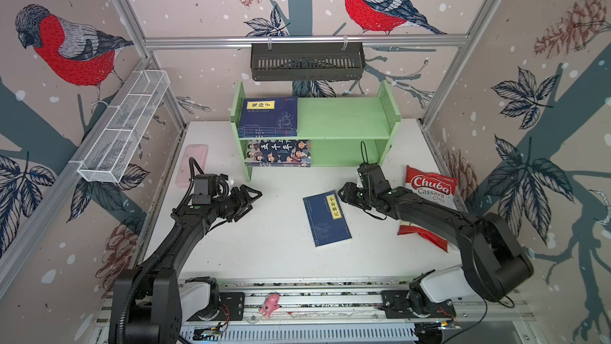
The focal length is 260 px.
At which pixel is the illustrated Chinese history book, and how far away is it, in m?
(259, 152), 0.923 m
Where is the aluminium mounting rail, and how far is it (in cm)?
(353, 303), 75.9 cm
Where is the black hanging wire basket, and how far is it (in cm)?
(278, 62), 107.7 cm
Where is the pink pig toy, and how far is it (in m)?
(271, 304), 0.733 m
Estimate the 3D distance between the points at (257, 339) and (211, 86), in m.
0.921
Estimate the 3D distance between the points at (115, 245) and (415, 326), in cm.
93.1
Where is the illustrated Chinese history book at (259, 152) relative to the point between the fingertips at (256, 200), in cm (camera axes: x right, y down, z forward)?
-0.1, -15.5, 7.2
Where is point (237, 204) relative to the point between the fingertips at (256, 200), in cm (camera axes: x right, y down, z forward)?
-4.6, -0.8, -9.4
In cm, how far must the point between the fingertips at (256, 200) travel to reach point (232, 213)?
10.9
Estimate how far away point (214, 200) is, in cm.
72.6
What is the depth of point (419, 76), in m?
1.081
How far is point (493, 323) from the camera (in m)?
0.756
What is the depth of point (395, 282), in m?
0.808
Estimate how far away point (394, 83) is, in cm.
111.8
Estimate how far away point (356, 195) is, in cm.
79.7
